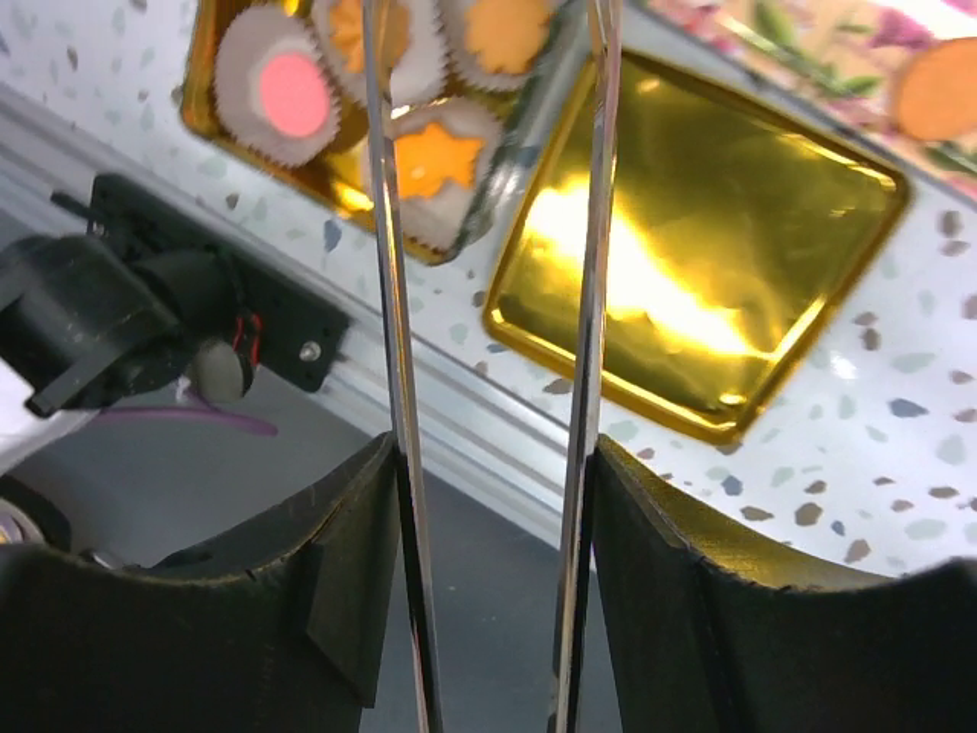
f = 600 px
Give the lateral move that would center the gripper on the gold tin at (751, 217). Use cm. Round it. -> 13 centimetres to the right, roughly.
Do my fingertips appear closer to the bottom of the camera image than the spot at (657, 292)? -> Yes.
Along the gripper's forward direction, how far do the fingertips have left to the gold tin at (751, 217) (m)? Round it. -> It's 0.18 metres.
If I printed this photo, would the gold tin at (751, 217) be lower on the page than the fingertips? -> No.
